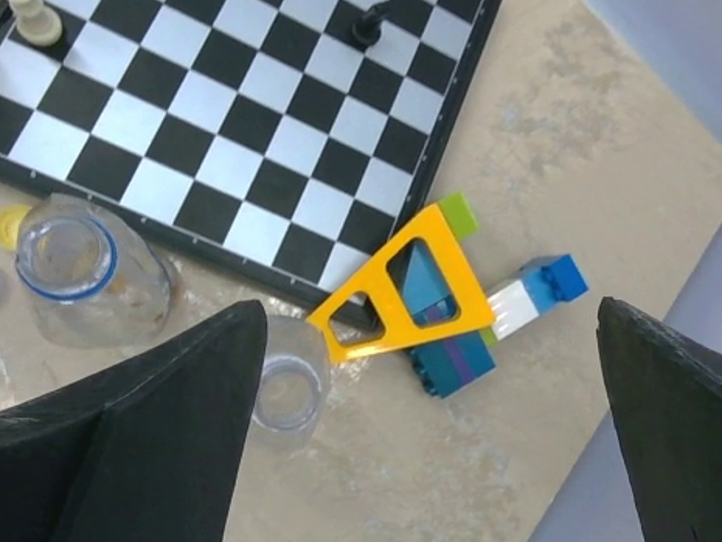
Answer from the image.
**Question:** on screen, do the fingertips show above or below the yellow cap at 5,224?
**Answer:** Below.

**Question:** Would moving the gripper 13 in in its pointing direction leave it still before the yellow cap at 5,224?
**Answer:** No.

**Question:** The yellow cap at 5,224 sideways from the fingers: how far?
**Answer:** Left by 279 mm.

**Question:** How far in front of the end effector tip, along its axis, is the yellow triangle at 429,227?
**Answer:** 201 mm.

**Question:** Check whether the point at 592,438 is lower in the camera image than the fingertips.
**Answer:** Yes.

